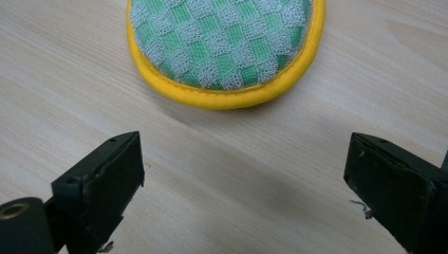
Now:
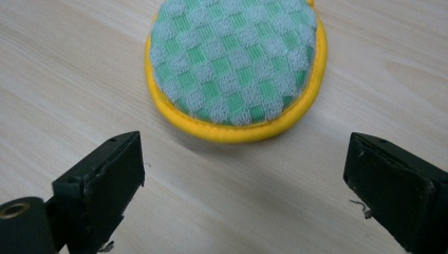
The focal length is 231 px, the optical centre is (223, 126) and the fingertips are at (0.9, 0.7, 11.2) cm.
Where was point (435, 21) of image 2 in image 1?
out of view
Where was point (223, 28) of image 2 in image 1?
out of view
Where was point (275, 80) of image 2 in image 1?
[268, 38]
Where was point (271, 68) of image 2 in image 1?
[263, 25]
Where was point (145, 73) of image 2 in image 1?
[127, 39]
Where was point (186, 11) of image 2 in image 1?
out of view
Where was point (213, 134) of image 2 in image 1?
[202, 101]
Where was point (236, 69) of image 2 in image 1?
[226, 27]
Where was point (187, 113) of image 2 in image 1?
[173, 78]
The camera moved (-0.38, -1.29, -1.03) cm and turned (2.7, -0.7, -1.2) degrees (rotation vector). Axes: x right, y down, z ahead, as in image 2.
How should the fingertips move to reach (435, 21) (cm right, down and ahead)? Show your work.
Match in image 1: out of view, so can't triangulate
Depth: about 16.1 cm
Right of the camera = (x - centre x) * depth / focal length = (435 - 223) * 16.1 / 231 = 14.8 cm
Down from the camera = (y - centre y) * depth / focal length = (21 - 126) * 16.1 / 231 = -7.3 cm
From the fingertips = (right, down, depth) - fingertips = (14.8, -7.3, 16.1) - (0.9, 0.7, 11.2) = (13.9, -8.0, 4.9) cm
If I closed now, would that point be between the fingertips? no
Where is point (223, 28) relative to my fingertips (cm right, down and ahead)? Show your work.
Match in image 1: out of view, so can't triangulate
Depth: about 13.7 cm
Right of the camera = (x - centre x) * depth / focal length = (223 - 223) * 13.7 / 231 = 0.0 cm
Down from the camera = (y - centre y) * depth / focal length = (28 - 126) * 13.7 / 231 = -5.8 cm
From the fingertips = (right, down, depth) - fingertips = (0.0, -5.8, 13.7) - (0.9, 0.7, 11.2) = (-0.9, -6.5, 2.5) cm
If I closed now, would that point be between the fingertips? no
